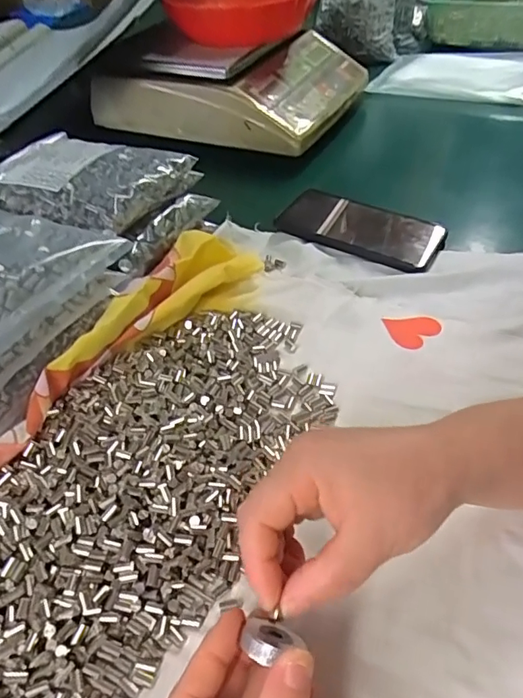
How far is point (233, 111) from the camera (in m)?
0.714
